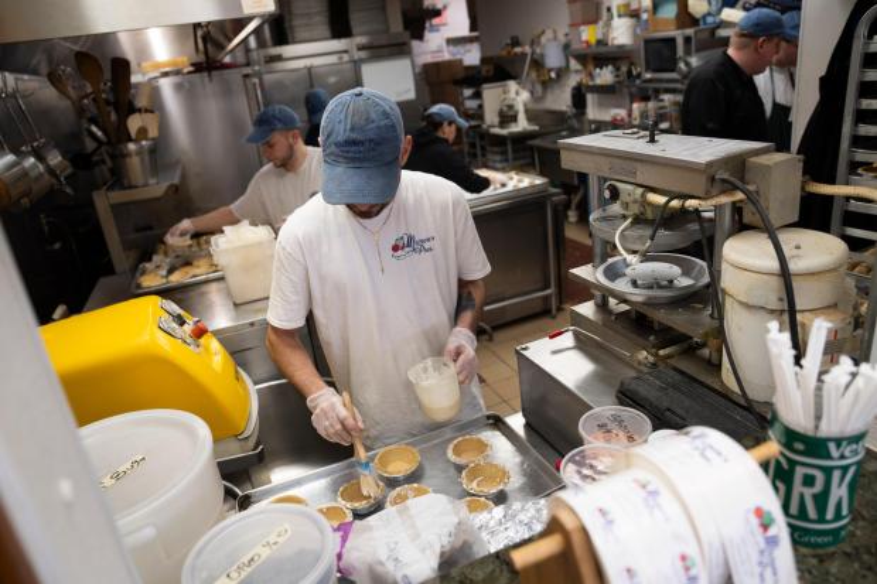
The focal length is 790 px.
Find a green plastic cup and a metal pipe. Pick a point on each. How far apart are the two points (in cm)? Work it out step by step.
Green plastic cup: at (816, 482), depth: about 103.7 cm
Metal pipe: at (594, 239), depth: about 204.5 cm
Gap in the image plane: about 39.7 cm
Depth gap = 204.5 - 103.7 = 100.8 cm
Distance = sqrt(gap in the image plane^2 + depth gap^2) = sqrt(39.7^2 + 100.8^2) = 108.3 cm
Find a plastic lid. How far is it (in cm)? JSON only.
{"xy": [146, 456], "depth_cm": 142.4}
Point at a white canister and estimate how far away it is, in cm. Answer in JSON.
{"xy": [770, 294], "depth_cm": 143.0}
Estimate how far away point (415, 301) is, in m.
2.240
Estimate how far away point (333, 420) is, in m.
1.874
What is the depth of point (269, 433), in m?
2.800
